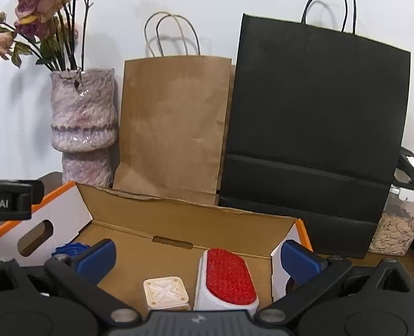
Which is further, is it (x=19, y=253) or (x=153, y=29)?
(x=153, y=29)

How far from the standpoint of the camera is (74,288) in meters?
0.06

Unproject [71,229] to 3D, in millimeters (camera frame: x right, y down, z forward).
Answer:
(-190, 84, 310)

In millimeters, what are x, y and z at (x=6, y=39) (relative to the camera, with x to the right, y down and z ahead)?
(-345, -233, 291)

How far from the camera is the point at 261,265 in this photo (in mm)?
313

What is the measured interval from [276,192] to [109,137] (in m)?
0.30

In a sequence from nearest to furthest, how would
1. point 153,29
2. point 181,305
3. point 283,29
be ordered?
point 181,305 → point 283,29 → point 153,29

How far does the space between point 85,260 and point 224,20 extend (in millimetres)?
429

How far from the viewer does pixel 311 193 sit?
33.1 centimetres

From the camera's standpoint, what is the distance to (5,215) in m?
0.10

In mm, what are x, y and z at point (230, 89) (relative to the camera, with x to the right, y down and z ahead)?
(37, -125, 388)

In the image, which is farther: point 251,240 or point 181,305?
point 251,240

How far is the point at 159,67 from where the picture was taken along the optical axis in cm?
39.5

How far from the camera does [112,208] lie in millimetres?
347

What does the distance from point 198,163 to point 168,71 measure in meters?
0.16

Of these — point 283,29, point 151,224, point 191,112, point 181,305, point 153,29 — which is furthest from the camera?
point 153,29

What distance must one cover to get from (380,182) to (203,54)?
13.95 inches

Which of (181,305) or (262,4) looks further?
(262,4)

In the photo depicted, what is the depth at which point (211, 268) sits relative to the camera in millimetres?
232

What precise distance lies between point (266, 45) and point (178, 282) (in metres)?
0.30

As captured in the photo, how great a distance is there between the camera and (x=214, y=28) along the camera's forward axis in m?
0.40

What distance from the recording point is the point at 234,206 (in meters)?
0.36

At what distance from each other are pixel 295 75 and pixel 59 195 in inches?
13.97
